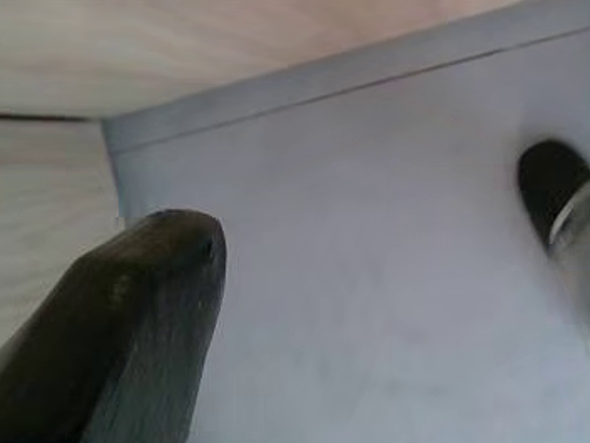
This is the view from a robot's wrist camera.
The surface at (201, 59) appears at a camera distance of 514 mm.
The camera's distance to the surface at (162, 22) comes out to 383 mm.
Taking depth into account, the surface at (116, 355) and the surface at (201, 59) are 470 mm apart.
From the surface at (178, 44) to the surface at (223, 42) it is 36 mm.
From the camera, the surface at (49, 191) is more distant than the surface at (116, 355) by 547 mm.
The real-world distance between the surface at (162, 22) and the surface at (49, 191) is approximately 280 mm.
